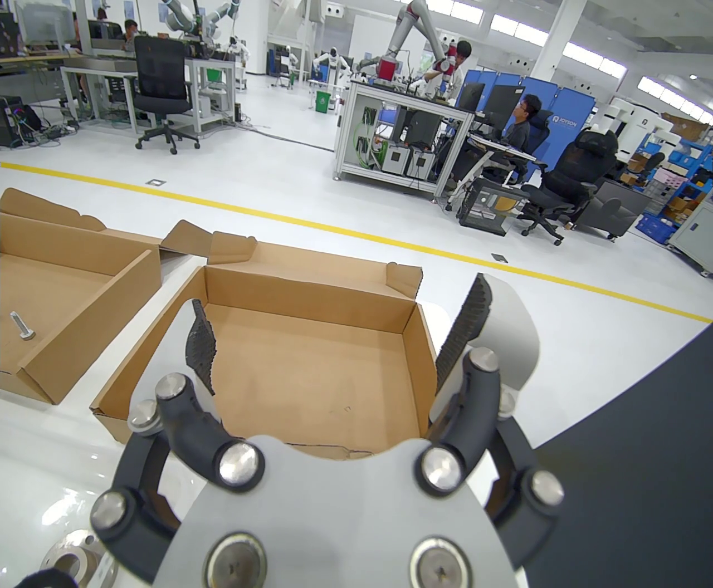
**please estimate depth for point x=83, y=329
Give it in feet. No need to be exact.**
1 foot

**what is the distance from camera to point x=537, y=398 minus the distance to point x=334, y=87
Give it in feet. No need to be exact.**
-13 feet

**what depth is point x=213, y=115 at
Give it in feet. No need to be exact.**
11 feet

